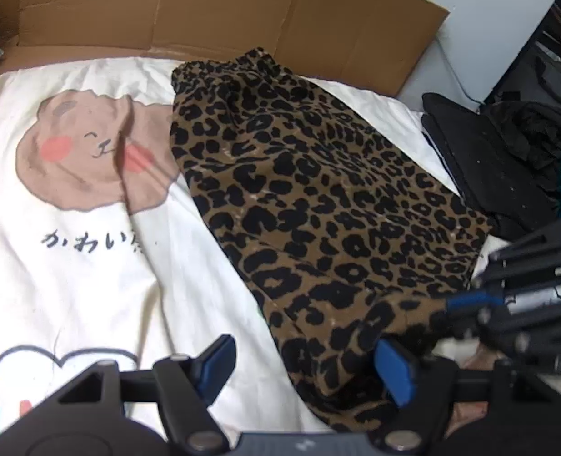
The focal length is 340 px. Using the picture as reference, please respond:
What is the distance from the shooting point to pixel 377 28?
0.446m

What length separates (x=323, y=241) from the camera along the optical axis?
26.2 centimetres

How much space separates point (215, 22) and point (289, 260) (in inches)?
17.09

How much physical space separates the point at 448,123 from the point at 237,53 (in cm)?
35.5

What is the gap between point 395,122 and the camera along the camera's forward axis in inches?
17.49

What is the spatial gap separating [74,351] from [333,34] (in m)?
0.514

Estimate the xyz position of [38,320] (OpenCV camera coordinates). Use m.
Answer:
(-0.157, 0.053, 0.167)

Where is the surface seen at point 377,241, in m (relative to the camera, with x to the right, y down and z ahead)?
(0.085, 0.011, 0.286)

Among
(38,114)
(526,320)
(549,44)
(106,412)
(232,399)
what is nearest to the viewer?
(106,412)

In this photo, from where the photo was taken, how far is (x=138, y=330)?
7.13 inches

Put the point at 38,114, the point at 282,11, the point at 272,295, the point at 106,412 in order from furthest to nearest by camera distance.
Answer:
the point at 282,11 → the point at 38,114 → the point at 272,295 → the point at 106,412

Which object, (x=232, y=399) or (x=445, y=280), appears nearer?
(x=232, y=399)

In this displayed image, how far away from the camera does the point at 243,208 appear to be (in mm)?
257

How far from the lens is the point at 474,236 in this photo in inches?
13.14

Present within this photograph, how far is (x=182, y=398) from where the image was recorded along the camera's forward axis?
72 mm

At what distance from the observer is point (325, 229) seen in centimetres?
26.8

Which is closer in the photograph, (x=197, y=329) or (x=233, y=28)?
(x=197, y=329)

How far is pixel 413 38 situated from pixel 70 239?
52.9cm

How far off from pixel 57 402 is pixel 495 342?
0.160 metres

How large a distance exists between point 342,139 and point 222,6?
0.309m

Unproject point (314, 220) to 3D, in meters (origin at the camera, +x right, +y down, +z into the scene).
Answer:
(0.027, -0.006, 0.269)

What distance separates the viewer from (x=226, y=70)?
1.136 ft

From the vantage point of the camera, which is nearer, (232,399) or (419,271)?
(232,399)
